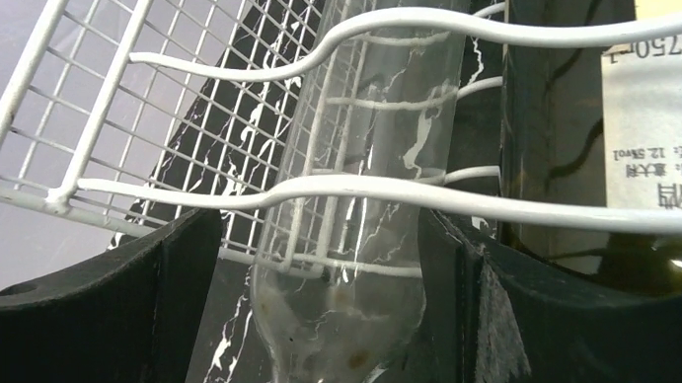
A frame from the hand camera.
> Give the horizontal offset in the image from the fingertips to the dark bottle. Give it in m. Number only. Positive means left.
-0.070
